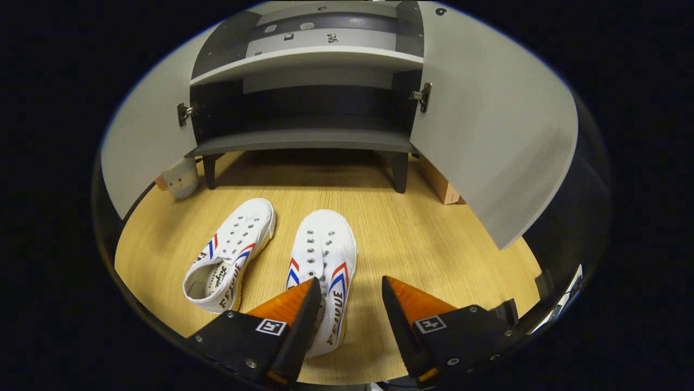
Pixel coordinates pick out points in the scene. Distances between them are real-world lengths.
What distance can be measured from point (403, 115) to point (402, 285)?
0.455 metres

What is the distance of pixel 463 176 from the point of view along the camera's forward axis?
0.164m

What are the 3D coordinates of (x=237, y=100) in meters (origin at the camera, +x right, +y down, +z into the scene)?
(-0.369, -0.376, 0.395)

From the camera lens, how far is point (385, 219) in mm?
296

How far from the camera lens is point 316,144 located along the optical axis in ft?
0.899

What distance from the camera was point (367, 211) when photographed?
0.310 metres

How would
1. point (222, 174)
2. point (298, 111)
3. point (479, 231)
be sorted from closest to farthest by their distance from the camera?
point (479, 231) → point (222, 174) → point (298, 111)

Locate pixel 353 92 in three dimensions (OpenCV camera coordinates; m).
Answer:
(0.020, -0.416, 0.486)

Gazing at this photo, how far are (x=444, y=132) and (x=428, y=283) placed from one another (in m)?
0.239

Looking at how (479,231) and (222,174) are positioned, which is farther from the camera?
(222,174)

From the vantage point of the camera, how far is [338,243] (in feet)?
0.661

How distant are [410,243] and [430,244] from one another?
3.6 cm

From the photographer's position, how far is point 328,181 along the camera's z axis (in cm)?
37.9

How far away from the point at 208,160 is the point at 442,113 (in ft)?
1.489

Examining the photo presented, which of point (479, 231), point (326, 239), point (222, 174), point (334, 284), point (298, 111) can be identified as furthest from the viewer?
point (298, 111)

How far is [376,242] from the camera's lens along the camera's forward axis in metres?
0.255

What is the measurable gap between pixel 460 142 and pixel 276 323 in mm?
253

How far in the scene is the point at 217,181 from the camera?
349 mm

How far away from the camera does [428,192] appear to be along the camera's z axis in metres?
0.375

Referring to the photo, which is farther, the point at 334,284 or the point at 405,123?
the point at 405,123

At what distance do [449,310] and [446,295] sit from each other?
149mm

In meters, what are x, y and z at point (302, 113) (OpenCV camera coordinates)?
(-0.150, -0.325, 0.496)
